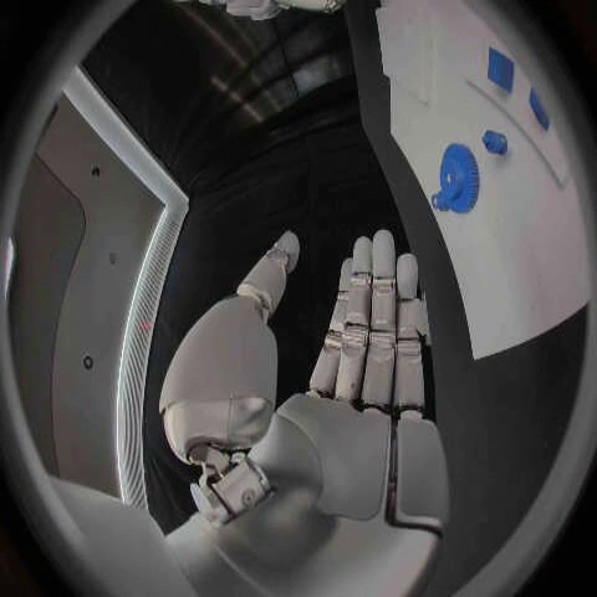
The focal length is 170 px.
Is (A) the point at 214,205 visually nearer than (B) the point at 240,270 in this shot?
No

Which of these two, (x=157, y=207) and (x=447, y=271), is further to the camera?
(x=157, y=207)

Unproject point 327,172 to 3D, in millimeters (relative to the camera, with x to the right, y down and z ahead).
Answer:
(149, -581, 862)

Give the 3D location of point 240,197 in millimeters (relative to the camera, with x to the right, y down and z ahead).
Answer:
(-439, -595, 1105)

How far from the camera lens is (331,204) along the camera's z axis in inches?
31.53

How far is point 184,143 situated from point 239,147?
0.47 m

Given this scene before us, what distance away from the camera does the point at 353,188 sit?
30.51 inches

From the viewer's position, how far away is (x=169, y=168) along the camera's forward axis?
1.12 meters

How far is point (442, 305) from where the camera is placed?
0.740ft

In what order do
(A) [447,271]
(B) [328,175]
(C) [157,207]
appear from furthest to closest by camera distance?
1. (C) [157,207]
2. (B) [328,175]
3. (A) [447,271]

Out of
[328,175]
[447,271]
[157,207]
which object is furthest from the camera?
[157,207]

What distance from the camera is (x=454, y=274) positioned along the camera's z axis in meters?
0.18

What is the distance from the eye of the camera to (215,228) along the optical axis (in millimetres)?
1132

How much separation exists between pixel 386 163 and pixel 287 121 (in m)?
0.98

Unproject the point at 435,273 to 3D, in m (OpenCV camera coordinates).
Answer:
(0.228, -0.037, 0.235)

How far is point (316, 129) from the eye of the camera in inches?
37.90

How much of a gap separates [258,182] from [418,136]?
1124mm

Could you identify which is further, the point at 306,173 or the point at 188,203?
the point at 188,203

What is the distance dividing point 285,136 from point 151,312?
5.477 feet

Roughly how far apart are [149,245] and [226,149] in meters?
1.00

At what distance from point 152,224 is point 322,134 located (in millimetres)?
1621

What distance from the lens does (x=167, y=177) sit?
3.777 ft

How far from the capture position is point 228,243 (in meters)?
1.03
